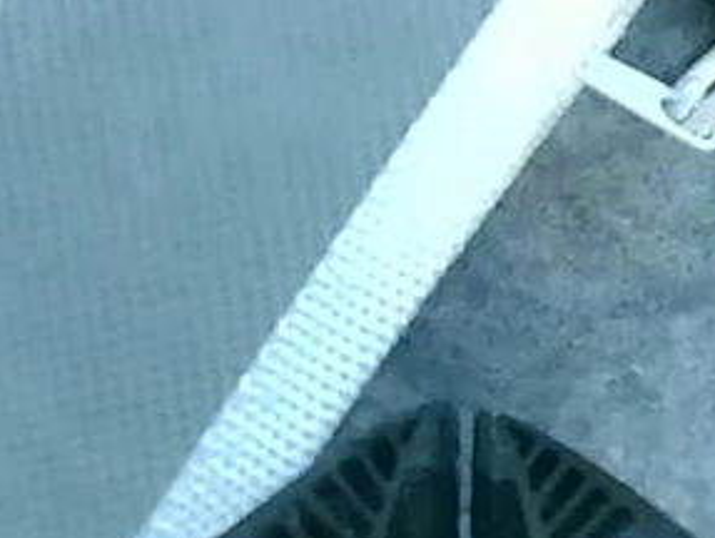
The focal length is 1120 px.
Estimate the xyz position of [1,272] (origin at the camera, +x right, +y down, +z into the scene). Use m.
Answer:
(-0.042, 0.000, 0.144)

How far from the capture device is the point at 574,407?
0.447 feet

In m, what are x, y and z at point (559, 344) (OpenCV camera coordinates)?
(0.025, 0.010, 0.137)

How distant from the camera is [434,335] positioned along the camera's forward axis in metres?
0.139

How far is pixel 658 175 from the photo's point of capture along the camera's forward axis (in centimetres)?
13.8

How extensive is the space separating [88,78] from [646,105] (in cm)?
6.9

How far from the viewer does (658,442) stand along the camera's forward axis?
135 mm

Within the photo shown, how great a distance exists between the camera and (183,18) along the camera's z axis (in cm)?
14.2

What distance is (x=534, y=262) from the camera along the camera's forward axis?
0.139 m

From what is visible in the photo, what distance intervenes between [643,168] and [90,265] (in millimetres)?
69

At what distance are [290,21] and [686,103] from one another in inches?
1.98

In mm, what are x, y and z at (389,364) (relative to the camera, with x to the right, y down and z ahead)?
(4, 12, 139)

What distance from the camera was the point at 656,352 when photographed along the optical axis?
136mm

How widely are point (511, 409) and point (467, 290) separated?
0.016 metres

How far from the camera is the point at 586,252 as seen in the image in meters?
0.138

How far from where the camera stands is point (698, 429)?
13.4cm
